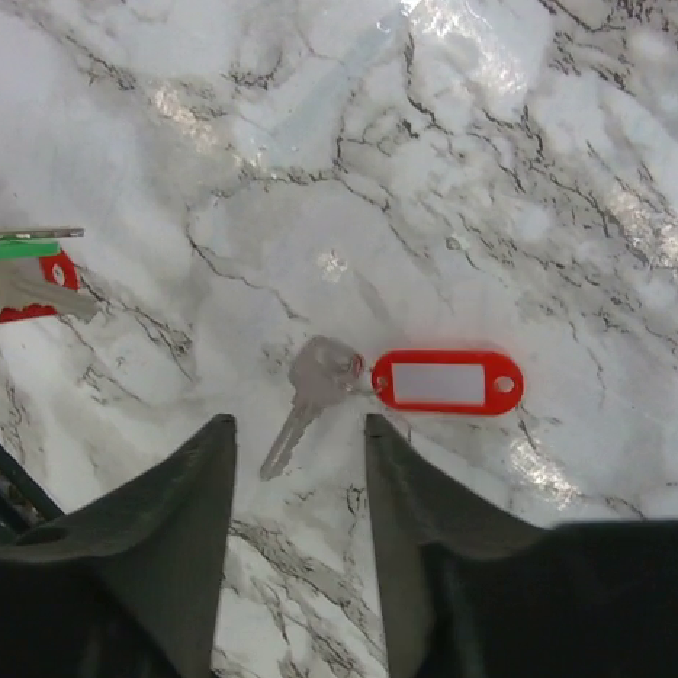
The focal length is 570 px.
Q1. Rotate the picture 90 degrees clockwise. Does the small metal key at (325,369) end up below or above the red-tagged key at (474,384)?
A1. above

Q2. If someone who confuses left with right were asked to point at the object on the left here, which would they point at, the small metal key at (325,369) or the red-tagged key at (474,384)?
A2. the red-tagged key

